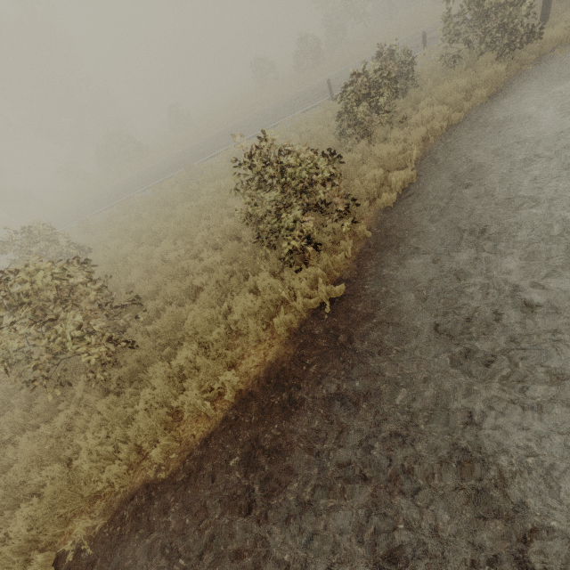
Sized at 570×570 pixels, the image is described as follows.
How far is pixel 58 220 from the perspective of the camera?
2112 centimetres

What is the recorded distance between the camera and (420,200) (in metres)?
6.46

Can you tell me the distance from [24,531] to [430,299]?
671 cm

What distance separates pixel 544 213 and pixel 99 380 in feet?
27.8

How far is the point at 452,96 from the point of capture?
28.5 feet

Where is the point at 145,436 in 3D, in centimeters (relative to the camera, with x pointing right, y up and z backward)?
(-219, -239, -448)

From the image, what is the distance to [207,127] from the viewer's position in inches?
999

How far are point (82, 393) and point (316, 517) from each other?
4881 millimetres

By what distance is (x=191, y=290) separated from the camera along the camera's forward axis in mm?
6980

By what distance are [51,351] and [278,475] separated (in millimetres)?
4825

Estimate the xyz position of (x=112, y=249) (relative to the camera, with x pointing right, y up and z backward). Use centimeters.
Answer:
(-699, 143, -1155)

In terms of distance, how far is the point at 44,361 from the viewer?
4.96m

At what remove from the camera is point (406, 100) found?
31.7 feet

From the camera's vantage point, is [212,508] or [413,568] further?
[212,508]

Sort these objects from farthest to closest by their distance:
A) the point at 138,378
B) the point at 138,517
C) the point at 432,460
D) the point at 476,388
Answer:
the point at 138,378 > the point at 138,517 > the point at 476,388 > the point at 432,460

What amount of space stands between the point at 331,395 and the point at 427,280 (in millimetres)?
2520

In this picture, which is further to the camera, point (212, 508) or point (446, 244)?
point (446, 244)

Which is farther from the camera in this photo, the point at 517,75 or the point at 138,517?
the point at 517,75

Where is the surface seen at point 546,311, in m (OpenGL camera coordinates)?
(3.45, -0.35, -3.76)

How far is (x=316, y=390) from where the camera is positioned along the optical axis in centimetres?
415

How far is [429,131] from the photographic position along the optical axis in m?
8.45

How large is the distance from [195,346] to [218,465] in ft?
6.42

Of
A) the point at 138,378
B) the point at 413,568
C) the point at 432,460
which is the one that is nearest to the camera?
the point at 413,568
